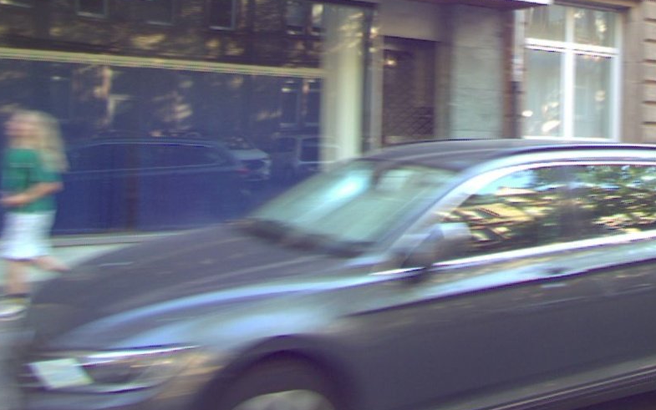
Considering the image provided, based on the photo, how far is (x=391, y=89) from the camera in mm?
11974

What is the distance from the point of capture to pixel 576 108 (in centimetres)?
1191

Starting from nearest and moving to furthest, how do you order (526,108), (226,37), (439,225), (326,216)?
1. (439,225)
2. (326,216)
3. (526,108)
4. (226,37)

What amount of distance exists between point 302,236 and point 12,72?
5.36m

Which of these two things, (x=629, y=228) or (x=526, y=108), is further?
(x=526, y=108)

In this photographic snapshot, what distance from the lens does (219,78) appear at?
30.3 feet

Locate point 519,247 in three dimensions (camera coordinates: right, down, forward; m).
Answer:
(0.91, 0.19, 3.87)

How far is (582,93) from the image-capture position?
11971mm

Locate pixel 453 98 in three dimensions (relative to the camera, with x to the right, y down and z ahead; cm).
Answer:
(156, -126, 1003)

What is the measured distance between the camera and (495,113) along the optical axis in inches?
407

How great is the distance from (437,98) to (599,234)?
6212mm

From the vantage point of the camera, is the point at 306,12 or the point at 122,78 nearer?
the point at 122,78

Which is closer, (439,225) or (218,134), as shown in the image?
(439,225)

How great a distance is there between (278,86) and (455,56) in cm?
223

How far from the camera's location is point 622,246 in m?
4.13

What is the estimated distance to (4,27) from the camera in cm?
1224

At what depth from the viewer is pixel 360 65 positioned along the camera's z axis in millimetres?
9837

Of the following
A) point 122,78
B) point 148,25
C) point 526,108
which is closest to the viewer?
point 122,78

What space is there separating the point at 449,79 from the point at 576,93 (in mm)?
2961

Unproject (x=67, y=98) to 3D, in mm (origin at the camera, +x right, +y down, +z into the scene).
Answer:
(-2607, -1051, 8487)

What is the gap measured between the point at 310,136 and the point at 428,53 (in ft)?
6.36

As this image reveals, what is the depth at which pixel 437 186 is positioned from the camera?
379 cm

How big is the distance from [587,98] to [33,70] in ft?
25.5
